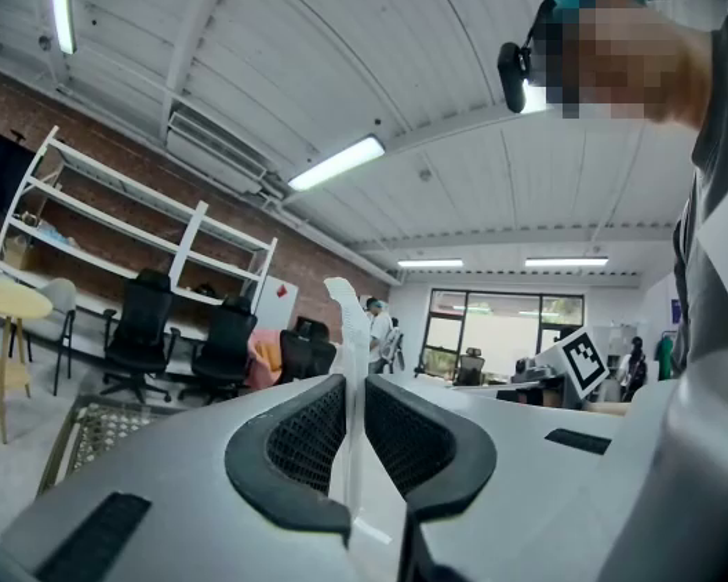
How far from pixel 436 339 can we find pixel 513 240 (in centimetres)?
276.8

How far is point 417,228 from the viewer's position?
289.9cm

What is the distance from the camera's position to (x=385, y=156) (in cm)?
150.8

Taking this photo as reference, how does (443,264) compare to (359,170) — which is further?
(443,264)

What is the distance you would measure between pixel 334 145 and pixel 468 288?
3.73 meters

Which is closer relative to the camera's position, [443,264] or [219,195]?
[219,195]

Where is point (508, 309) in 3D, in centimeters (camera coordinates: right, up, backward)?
(279.2, -38.9, -367.6)

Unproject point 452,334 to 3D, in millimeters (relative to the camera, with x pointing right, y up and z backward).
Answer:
(1871, -924, -4247)

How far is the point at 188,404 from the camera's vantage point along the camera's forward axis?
4.447 ft

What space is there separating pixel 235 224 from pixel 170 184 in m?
0.97

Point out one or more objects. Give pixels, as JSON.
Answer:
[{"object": "straw", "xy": [349, 330]}, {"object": "table", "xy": [94, 425]}]

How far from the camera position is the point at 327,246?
3451mm

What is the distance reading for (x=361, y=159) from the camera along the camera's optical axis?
1.44 meters

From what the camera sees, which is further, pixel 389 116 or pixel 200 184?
pixel 200 184

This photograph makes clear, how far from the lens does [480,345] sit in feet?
12.61

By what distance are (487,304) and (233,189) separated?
15.751ft

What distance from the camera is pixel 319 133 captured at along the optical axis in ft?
5.19

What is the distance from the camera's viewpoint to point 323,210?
2988mm
